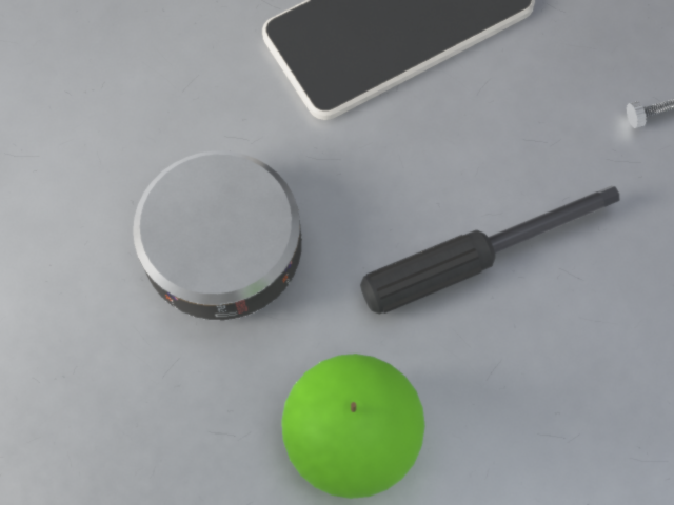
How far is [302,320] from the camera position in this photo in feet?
1.979

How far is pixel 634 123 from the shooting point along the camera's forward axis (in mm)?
636

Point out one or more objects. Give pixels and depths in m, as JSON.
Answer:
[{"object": "bolt", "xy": [641, 113], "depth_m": 0.629}, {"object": "screwdriver", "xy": [466, 256], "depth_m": 0.591}, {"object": "can", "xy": [218, 235], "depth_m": 0.583}]

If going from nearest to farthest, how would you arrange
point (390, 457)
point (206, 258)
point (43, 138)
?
point (390, 457)
point (206, 258)
point (43, 138)

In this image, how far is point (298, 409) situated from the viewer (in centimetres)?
53.1

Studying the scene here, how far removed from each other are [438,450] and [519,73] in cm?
22.4

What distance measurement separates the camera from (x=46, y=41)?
2.184 feet

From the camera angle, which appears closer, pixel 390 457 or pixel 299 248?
pixel 390 457

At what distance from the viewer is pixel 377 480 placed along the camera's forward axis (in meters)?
0.527

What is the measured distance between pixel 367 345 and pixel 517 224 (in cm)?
10.2

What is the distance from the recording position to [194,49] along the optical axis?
26.09 inches

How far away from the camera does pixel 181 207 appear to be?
0.589m

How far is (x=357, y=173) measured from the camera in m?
0.633

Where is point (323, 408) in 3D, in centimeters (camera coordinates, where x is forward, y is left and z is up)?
(52.3, 0.6, -7.1)

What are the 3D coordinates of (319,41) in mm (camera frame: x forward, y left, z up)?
(654, 10, 120)

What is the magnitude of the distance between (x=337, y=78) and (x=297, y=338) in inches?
5.96

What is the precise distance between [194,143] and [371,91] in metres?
0.103

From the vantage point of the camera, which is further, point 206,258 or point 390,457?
point 206,258
